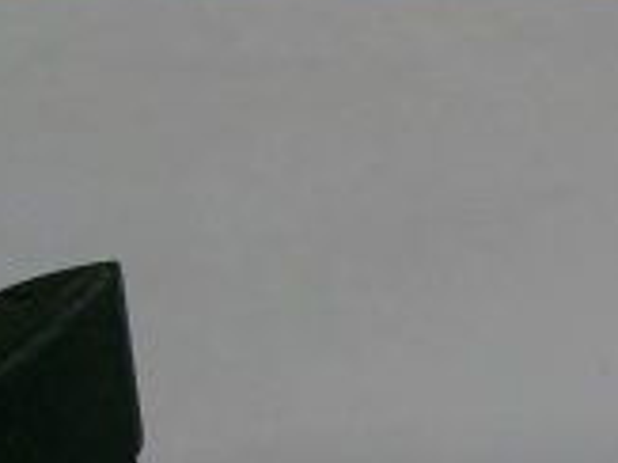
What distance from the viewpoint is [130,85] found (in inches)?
12.40

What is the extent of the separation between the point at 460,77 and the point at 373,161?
69 millimetres

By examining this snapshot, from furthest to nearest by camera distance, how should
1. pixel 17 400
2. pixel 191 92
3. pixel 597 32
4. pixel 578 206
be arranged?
pixel 597 32 > pixel 191 92 > pixel 578 206 > pixel 17 400

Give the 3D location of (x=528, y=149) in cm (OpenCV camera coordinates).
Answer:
(8.4, -3.1, 30.6)

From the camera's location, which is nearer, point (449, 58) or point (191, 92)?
point (191, 92)

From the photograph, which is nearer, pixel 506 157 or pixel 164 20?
pixel 506 157

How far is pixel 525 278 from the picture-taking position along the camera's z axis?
25.9cm

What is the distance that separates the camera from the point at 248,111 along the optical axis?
12.21 inches

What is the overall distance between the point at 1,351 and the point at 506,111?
0.899 feet

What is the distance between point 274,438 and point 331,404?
0.058ft

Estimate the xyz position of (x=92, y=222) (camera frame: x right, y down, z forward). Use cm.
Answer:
(-6.3, -0.2, 26.5)

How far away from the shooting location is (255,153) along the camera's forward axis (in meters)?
0.293

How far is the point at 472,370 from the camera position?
9.10 inches

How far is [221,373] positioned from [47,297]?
0.469ft

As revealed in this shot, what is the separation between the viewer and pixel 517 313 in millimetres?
248

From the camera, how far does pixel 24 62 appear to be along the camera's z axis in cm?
31.9

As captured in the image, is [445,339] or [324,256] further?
[324,256]

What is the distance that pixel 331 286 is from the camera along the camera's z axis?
0.826ft

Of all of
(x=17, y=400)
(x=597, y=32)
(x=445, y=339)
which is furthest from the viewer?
(x=597, y=32)

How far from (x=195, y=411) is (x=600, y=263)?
13.9cm

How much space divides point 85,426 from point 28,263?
175mm

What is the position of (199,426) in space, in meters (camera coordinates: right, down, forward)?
(-0.027, 0.050, 0.215)

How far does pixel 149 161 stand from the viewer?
0.287 m
